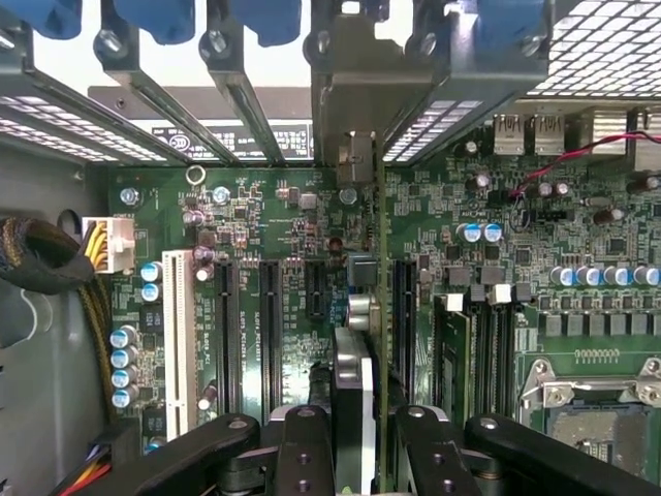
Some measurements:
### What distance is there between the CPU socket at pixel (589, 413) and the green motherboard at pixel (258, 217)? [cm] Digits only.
18.2

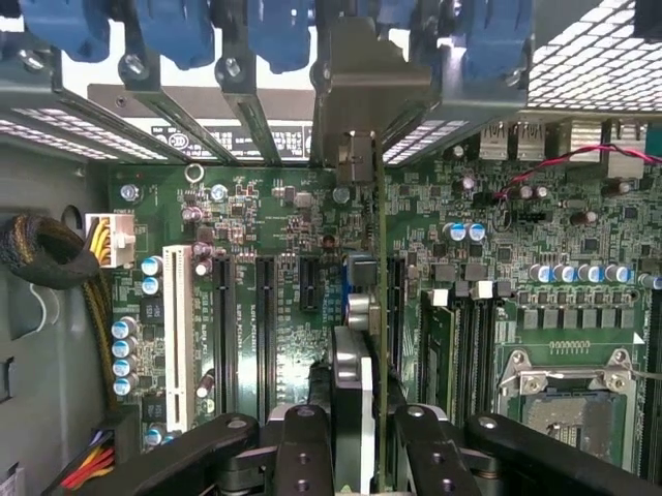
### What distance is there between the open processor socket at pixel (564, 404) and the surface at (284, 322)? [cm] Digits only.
15.0

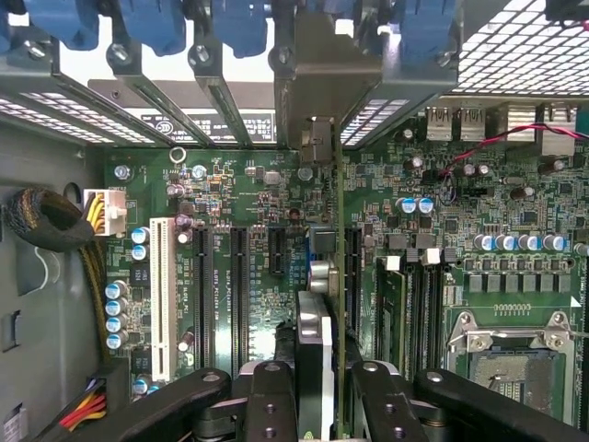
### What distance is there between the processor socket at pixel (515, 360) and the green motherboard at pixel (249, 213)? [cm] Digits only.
17.4

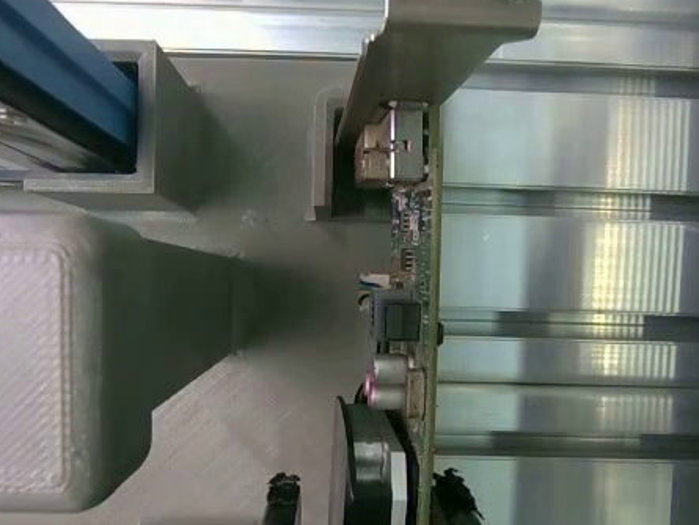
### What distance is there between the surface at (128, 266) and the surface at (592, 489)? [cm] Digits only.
18.6

